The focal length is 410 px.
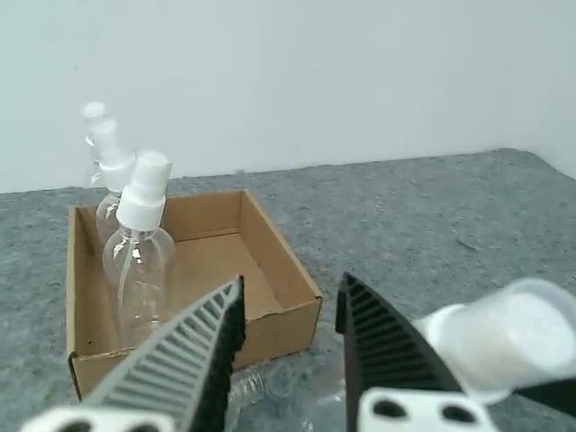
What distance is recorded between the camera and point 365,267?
0.412 m

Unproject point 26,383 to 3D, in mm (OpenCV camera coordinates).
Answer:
(-171, 109, 266)

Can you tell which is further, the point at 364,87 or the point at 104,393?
the point at 364,87

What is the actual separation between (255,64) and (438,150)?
34.7 cm

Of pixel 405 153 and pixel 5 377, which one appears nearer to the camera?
pixel 5 377

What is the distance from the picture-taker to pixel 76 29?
38.8cm

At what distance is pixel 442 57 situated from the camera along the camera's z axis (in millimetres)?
559

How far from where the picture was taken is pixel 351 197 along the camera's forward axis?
51.6 cm

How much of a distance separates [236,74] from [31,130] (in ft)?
0.741

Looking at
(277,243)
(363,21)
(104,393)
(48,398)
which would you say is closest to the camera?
(104,393)

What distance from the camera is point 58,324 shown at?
0.310m

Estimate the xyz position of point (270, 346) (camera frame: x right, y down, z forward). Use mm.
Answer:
(-11, 90, 287)

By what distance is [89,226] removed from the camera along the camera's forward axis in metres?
0.360

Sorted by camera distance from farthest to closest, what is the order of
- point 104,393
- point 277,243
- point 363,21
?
point 363,21 → point 277,243 → point 104,393

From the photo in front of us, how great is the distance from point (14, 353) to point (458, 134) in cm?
63.9

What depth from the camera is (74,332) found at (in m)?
0.242

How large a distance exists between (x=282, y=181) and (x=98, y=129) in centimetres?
30.3

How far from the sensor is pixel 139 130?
46.6 cm

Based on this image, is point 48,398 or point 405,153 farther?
point 405,153

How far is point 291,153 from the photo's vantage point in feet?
1.839

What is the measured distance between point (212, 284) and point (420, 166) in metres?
0.386

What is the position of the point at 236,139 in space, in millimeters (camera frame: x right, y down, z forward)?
(-64, -100, 519)
